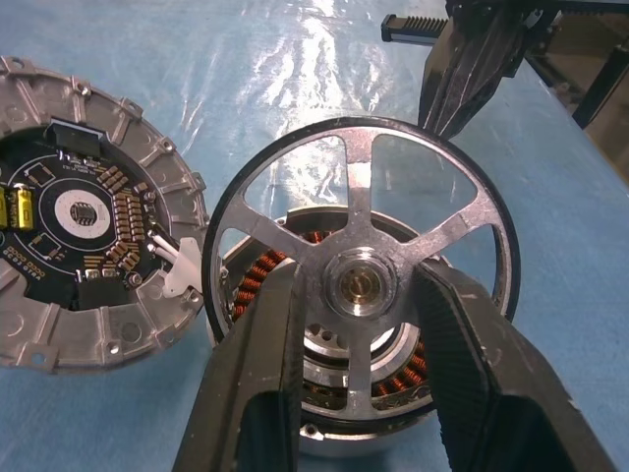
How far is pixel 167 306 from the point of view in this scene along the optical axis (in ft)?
0.391

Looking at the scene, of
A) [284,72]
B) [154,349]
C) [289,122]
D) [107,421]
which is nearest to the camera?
[154,349]

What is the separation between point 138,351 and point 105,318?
0.013m

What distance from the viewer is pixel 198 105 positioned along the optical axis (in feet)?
0.889

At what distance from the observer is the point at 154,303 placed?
11.7 cm

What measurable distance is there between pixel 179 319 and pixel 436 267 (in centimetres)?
8.0

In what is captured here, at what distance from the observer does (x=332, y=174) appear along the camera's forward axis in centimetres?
23.3

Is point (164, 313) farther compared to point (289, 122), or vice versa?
point (289, 122)

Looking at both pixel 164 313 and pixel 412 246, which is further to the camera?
pixel 164 313

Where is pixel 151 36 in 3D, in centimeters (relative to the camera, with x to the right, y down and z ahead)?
(-14.5, -18.0, 33.7)

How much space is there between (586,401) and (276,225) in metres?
0.146

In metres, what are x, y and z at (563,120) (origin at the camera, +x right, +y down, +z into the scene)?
(0.196, -0.095, 0.302)

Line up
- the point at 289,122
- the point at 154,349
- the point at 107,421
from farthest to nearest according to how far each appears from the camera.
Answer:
1. the point at 289,122
2. the point at 107,421
3. the point at 154,349

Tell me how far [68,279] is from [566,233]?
0.773ft

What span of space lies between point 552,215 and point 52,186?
0.795 feet

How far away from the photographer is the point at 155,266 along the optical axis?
4.88 inches

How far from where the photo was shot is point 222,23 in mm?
369

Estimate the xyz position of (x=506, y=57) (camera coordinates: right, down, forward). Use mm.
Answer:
(79, -76, 159)

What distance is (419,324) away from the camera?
89mm

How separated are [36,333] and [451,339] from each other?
94mm

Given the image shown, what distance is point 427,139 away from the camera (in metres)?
0.092

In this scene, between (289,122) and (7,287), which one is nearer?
(7,287)

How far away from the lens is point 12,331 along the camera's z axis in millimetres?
87
